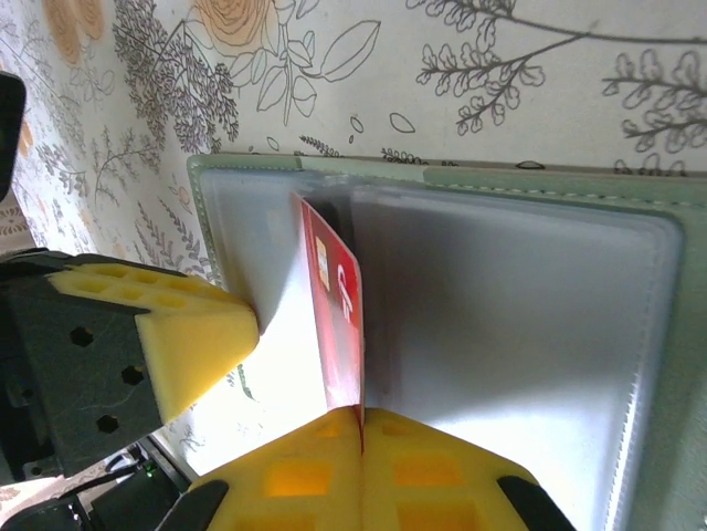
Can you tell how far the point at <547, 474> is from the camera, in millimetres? approx. 95 mm
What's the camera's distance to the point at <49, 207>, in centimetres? approx. 37.9 cm
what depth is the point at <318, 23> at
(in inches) approx. 3.9 in
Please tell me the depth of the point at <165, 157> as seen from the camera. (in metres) approx. 0.179 m
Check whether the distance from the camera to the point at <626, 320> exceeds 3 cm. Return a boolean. true
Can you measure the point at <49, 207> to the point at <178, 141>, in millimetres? approx. 296 mm
